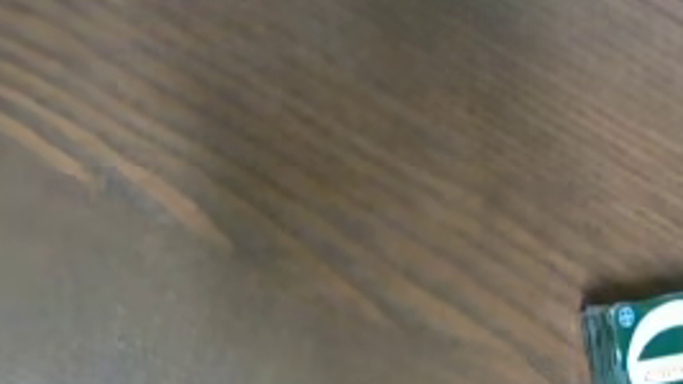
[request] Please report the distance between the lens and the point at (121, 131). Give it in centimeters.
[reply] 35.0 cm
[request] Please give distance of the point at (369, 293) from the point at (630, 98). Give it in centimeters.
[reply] 15.7 cm
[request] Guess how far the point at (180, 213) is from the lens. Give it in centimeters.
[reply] 34.7 cm
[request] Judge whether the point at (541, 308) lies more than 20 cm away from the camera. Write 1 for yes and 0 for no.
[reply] 1
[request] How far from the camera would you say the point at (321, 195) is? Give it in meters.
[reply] 0.362 m
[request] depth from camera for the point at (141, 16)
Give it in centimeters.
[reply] 36.4 cm
